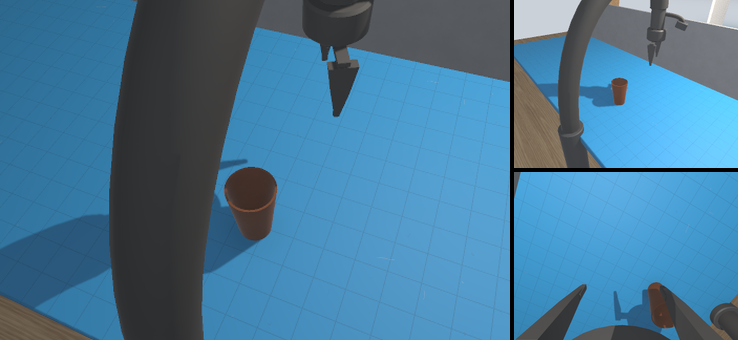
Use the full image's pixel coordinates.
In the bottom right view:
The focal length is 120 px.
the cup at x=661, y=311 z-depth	32 cm.
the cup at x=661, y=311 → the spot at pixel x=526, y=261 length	40 cm.
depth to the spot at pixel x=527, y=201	30 cm.
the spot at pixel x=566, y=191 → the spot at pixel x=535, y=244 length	16 cm.
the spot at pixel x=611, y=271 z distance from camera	36 cm.
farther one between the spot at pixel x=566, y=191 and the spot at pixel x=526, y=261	The spot at pixel x=526, y=261.
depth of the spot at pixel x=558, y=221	32 cm.
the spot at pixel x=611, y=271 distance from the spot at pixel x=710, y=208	31 cm.
